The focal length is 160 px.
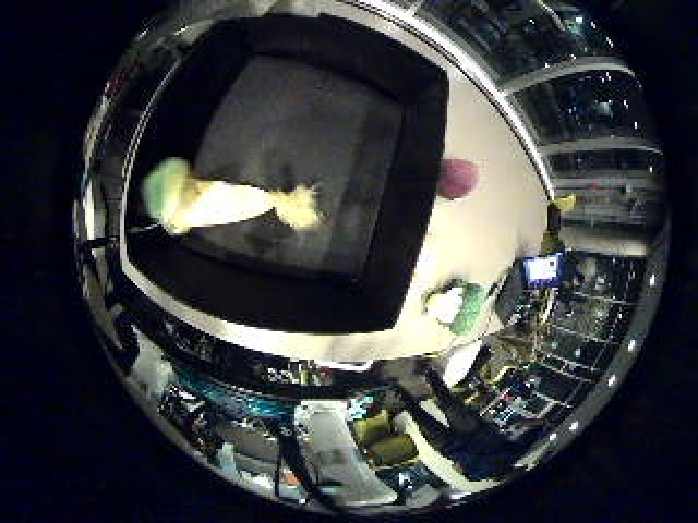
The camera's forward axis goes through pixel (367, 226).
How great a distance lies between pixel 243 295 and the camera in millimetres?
156

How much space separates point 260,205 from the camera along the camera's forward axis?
221 millimetres

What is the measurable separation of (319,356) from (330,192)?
35.6 centimetres

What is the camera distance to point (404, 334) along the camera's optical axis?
1.203ft

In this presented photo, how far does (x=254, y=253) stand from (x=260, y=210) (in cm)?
7.6

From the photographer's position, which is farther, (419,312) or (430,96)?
(419,312)

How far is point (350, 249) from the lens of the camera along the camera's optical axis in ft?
0.968

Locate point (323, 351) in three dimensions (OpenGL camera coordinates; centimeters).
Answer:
(-10.4, -29.7, -29.0)

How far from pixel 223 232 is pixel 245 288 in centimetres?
11.3

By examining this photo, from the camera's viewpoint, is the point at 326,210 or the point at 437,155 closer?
the point at 437,155

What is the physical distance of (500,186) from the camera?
0.498 meters

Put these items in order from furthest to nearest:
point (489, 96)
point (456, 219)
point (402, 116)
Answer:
point (489, 96) → point (456, 219) → point (402, 116)

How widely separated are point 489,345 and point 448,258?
2.882 meters

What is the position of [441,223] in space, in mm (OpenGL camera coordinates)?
(175, -12, -387)

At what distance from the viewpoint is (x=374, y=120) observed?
29.7cm

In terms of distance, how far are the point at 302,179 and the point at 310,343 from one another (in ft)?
1.081

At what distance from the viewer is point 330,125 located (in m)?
0.267

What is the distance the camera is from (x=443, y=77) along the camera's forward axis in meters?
0.201

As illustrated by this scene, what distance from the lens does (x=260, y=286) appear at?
0.621 feet

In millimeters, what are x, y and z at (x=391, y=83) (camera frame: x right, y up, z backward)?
(40, 261, -260)

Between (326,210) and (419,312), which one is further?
(419,312)

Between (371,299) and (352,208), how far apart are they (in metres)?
0.161

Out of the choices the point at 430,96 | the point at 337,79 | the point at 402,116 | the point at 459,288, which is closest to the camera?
the point at 430,96
